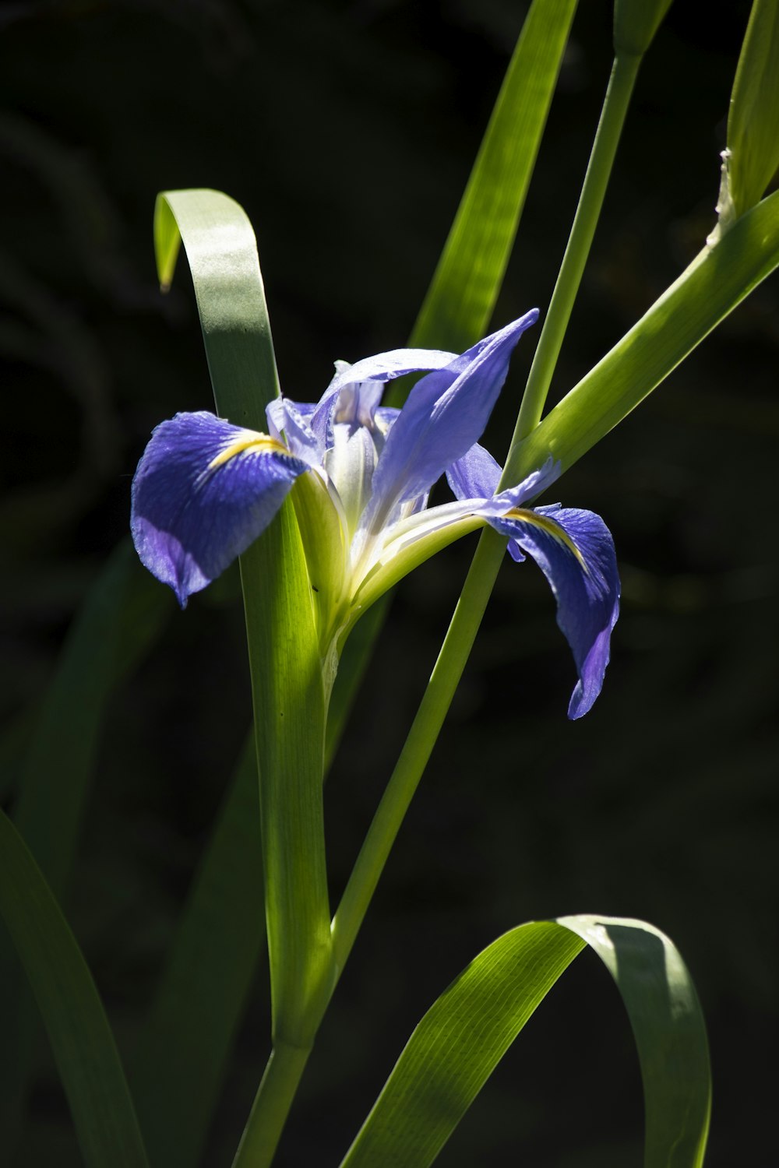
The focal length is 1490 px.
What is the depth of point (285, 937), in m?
0.30
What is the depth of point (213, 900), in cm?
39.9
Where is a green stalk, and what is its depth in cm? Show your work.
Location: (486, 546)
Endpoints: (339, 973), (633, 62)
Apparent size = sqrt((633 - 339)^2 + (973 - 62)^2) = 957 px
Physical size: about 19.8 cm
Depth = focal length * physical size / apparent size = 1490 * 19.8 / 957 = 30.8 cm
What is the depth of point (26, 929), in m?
0.32
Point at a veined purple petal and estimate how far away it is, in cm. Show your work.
Location: (442, 418)
Endpoints: (371, 518), (534, 308)
Apparent size = sqrt((534 - 371)^2 + (518 - 308)^2) = 266 px
Physical size: about 5.5 cm
Depth = focal length * physical size / apparent size = 1490 * 5.5 / 266 = 30.8 cm
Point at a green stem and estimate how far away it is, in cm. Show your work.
Location: (417, 742)
Endpoints: (336, 966), (498, 535)
Apparent size = sqrt((498 - 336)^2 + (966 - 535)^2) = 460 px
Physical size: about 9.5 cm
Depth = focal length * physical size / apparent size = 1490 * 9.5 / 460 = 30.8 cm
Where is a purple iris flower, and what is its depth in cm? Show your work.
Location: (373, 495)
Endpoints: (138, 467), (608, 530)
Apparent size = sqrt((608 - 138)^2 + (530 - 467)^2) = 474 px
Physical size: about 9.6 cm
Depth = focal length * physical size / apparent size = 1490 * 9.6 / 474 = 30.2 cm
